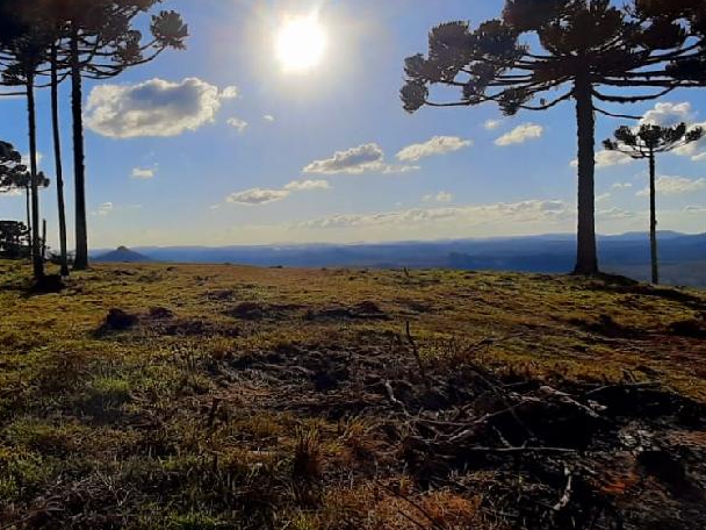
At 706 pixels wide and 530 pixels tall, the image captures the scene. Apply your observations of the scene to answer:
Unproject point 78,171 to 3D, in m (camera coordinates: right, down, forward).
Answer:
(-9.47, -3.19, 16.86)

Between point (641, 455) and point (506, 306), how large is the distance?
8506mm

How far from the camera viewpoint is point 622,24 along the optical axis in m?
20.2

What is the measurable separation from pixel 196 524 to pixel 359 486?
1172mm

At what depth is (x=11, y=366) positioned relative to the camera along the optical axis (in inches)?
238

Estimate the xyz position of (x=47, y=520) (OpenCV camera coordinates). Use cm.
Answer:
(-189, 159, 308)

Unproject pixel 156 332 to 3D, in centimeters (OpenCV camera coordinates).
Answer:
(-320, 111, 830)

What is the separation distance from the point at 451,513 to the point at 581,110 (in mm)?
20032

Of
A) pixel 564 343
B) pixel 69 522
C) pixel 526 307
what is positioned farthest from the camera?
pixel 526 307

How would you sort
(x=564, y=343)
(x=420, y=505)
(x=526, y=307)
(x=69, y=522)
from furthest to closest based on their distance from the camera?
(x=526, y=307), (x=564, y=343), (x=420, y=505), (x=69, y=522)

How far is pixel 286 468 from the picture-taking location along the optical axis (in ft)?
13.3

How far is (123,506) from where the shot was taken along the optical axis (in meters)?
3.34

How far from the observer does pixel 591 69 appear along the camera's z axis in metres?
21.2

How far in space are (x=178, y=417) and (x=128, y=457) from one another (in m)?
0.90

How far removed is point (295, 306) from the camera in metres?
10.9

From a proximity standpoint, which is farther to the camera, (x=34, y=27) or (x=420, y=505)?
(x=34, y=27)

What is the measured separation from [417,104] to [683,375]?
54.2 feet

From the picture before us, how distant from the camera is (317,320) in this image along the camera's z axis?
32.1 ft

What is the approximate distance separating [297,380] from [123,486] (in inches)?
118

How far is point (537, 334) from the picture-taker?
33.3 ft

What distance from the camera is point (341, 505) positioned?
3643mm

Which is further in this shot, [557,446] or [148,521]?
[557,446]

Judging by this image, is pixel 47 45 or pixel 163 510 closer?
pixel 163 510
